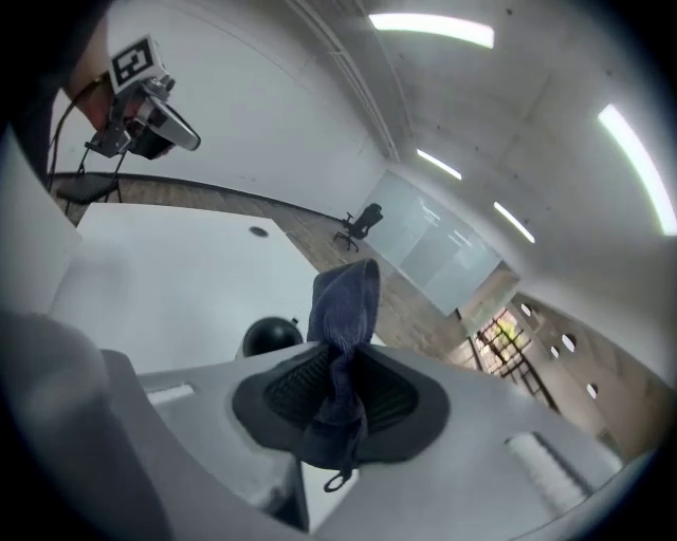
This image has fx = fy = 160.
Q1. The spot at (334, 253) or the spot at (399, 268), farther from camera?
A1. spot at (399, 268)

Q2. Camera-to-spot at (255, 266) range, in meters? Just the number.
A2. 0.36

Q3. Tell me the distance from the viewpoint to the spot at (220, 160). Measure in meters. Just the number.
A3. 1.66

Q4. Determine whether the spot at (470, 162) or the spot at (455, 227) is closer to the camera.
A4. spot at (470, 162)

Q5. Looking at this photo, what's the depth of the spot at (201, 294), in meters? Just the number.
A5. 0.22

